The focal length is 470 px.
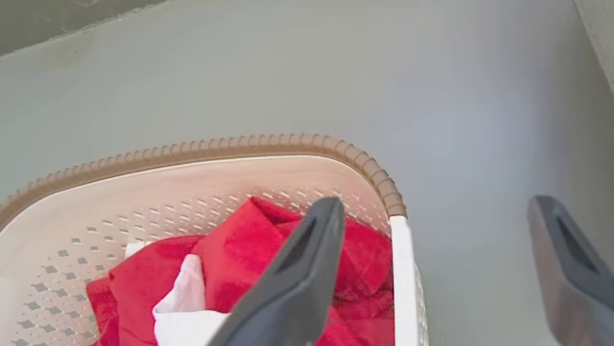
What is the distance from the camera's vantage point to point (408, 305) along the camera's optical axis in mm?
184

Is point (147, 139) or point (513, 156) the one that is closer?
point (513, 156)

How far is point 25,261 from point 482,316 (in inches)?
12.11

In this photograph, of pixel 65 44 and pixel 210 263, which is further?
pixel 65 44

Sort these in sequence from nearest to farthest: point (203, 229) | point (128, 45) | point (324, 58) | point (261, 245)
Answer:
1. point (261, 245)
2. point (203, 229)
3. point (324, 58)
4. point (128, 45)

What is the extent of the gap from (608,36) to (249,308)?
0.755 ft

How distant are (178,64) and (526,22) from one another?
0.373 m

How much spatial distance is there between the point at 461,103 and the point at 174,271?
25.8cm

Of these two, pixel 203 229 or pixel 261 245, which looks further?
pixel 203 229

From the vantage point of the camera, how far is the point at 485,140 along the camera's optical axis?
1.187 feet

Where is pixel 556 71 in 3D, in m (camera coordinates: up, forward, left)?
(0.087, 0.359, -0.211)

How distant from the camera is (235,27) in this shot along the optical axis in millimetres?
546

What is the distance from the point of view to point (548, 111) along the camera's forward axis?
1.142ft

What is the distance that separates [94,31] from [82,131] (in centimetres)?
15.2

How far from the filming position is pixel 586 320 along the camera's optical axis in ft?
0.217

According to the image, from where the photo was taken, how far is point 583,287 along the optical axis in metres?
0.070

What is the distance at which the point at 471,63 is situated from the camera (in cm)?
39.9

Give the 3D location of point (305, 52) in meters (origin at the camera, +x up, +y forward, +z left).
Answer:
(0.122, 0.487, 0.000)

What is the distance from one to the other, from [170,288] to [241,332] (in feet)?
0.934

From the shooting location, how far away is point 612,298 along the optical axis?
0.067 metres

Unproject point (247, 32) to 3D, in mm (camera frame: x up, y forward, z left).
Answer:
(153, 535, 62)

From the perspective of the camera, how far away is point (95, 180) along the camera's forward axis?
32.2 centimetres

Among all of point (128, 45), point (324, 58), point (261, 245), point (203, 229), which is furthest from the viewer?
point (128, 45)
